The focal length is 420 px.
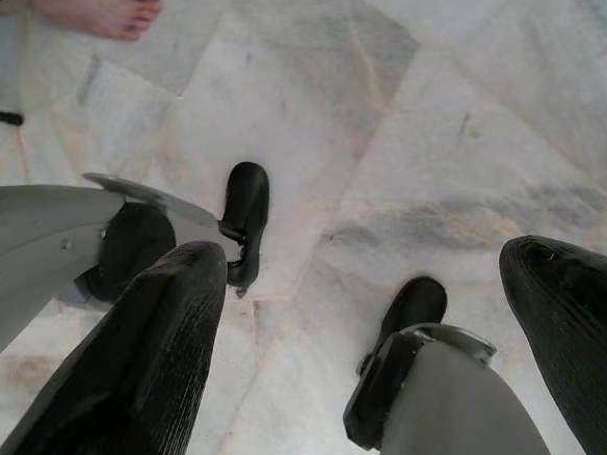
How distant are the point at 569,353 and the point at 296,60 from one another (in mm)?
645

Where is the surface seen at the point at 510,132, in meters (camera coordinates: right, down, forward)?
(0.289, -0.132, 0.580)

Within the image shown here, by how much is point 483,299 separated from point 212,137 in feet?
1.586

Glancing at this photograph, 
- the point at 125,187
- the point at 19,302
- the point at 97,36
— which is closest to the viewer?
the point at 19,302

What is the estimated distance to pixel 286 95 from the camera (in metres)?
0.657

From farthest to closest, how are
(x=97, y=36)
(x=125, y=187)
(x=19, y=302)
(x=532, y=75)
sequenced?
(x=97, y=36) > (x=532, y=75) > (x=125, y=187) > (x=19, y=302)

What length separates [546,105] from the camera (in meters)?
0.569

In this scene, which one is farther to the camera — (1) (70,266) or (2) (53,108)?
(2) (53,108)

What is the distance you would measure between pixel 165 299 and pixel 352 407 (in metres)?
0.232

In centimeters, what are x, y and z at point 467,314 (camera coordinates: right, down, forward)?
(23.2, 12.3, 59.4)

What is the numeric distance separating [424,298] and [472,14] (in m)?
0.410

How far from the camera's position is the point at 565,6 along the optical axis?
563mm

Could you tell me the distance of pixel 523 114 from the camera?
57.6cm

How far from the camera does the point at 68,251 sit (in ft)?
0.822

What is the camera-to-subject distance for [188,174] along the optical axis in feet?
2.296

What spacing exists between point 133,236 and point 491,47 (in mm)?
545

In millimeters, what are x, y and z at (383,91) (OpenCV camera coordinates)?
(118, -201, 621)

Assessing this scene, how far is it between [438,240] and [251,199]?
282 mm

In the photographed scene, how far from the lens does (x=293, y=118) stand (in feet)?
2.147

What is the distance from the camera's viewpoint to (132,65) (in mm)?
727

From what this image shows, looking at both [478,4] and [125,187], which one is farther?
[478,4]

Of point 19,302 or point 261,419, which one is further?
point 261,419

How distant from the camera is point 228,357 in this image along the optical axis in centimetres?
68.2
